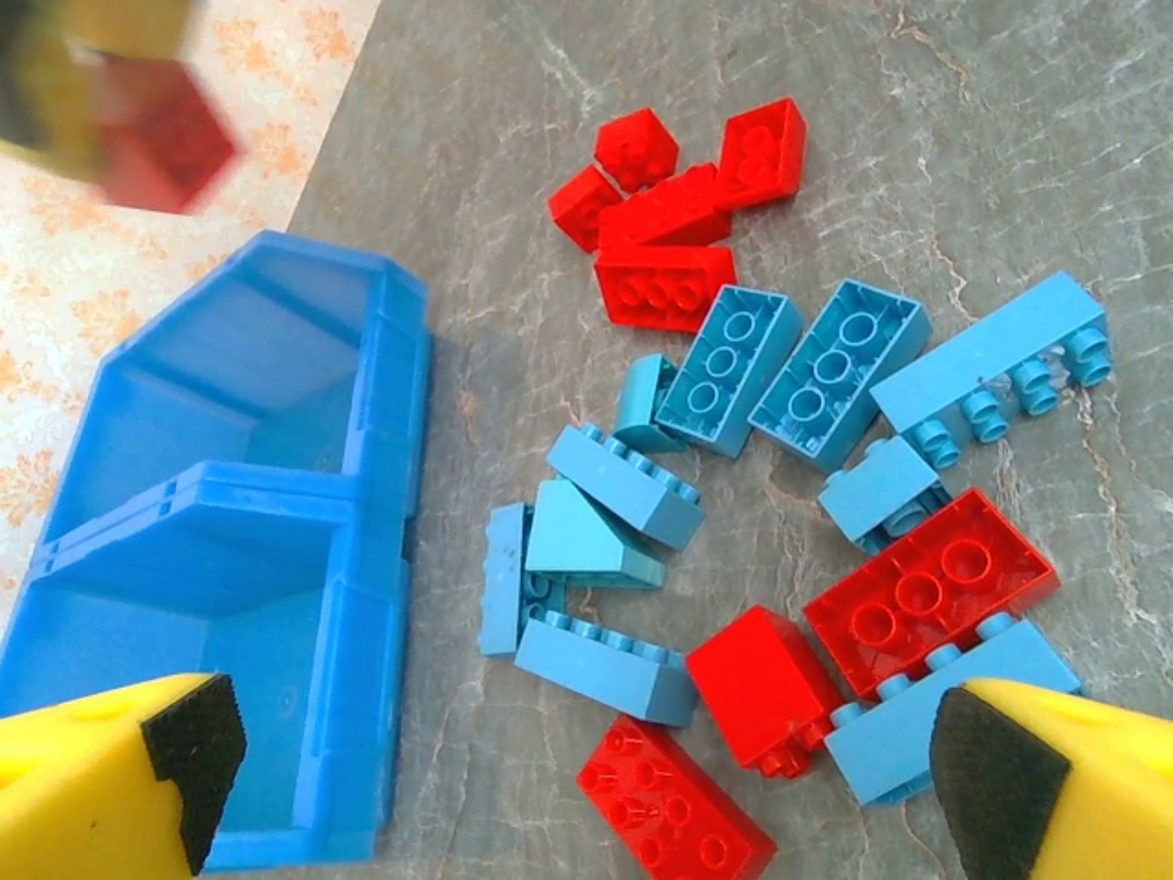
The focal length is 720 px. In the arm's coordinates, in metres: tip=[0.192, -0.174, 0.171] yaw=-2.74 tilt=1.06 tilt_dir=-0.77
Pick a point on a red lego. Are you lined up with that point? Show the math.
Red lego: pixel (679, 824)
Going straight down, the gripper lands at: (885, 760)
Gap right in the picture ≈ -0.069 m
Gap up in the picture ≈ -0.015 m
Picture right, in the arm's axes = (cos(yaw), sin(yaw)) = (cos(-2.74), sin(-2.74)) = (-0.920, -0.391)
Picture up, in the arm's axes = (-sin(yaw), cos(yaw)) = (0.391, -0.920)
Move = gap right · picture right + gap up · picture up = -0.069 · (-0.920, -0.391) + (-0.015) · (0.391, -0.920) = (0.058, 0.041) m
Target = tip + move = (0.192, -0.174) + (0.058, 0.041) = (0.250, -0.133) m
Length of the move = √(0.058² + 0.041²) = 0.071 m
Lined up (within 0.02 m)? 0.071 ≥ 0.02, so no
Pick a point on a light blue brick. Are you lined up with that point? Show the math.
Light blue brick: pixel (752, 329)
Going straight down, the gripper lands at: (885, 760)
Gap right in the picture ≈ -0.024 m
Gap up in the picture ≈ 0.157 m
Picture right, in the arm's axes = (cos(yaw), sin(yaw)) = (cos(-2.74), sin(-2.74)) = (-0.920, -0.391)
Picture up, in the arm's axes = (-sin(yaw), cos(yaw)) = (0.391, -0.920)
Move = gap right · picture right + gap up · picture up = -0.024 · (-0.920, -0.391) + 0.157 · (0.391, -0.920) = (0.083, -0.135) m
Target = tip + move = (0.192, -0.174) + (0.083, -0.135) = (0.275, -0.309) m
Length of the move = √(0.083² + (-0.135)²) = 0.158 m
Lined up (within 0.02 m)? 0.158 ≥ 0.02, so no
